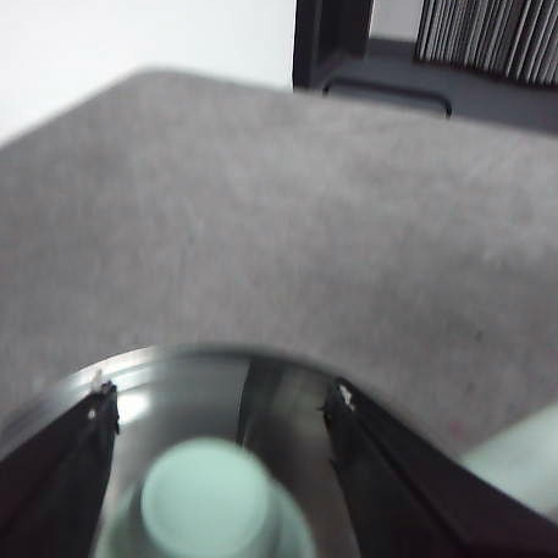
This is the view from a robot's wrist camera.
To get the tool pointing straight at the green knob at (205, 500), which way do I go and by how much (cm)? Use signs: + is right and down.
(-0.5, +1.5)

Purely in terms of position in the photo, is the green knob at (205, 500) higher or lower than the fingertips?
lower

